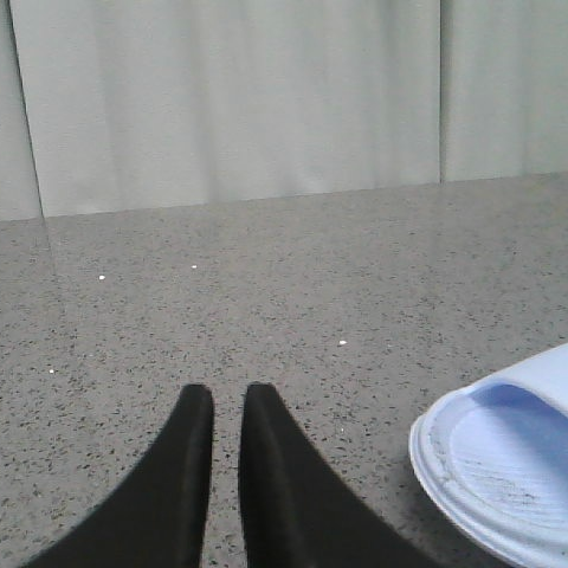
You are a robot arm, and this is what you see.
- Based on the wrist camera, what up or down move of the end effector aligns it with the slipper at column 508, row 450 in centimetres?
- Down: 6.9 centimetres
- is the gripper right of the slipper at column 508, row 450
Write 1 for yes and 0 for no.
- 0
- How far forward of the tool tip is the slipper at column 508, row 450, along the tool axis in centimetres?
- 7.9 centimetres
